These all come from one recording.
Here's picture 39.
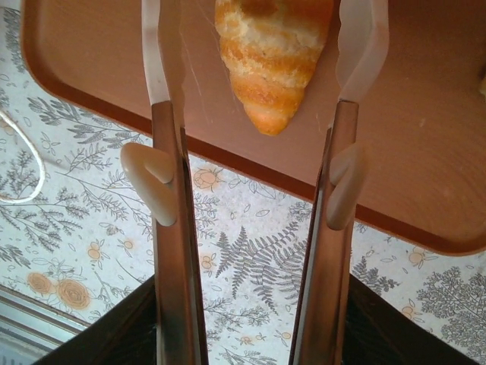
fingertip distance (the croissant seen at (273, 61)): 12.5cm
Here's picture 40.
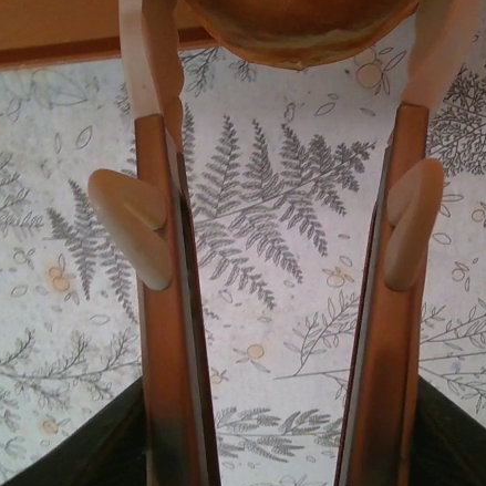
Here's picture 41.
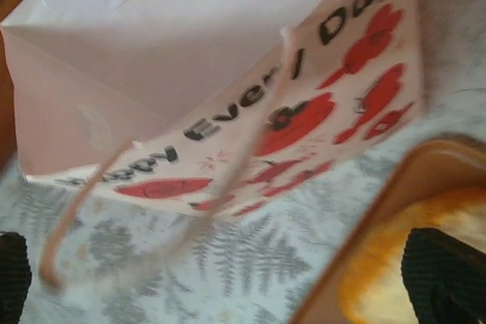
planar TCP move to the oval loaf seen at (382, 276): 12.2cm right / 16.1cm down
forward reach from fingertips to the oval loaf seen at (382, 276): 13.4cm
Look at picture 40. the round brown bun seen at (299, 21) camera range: 11.4cm
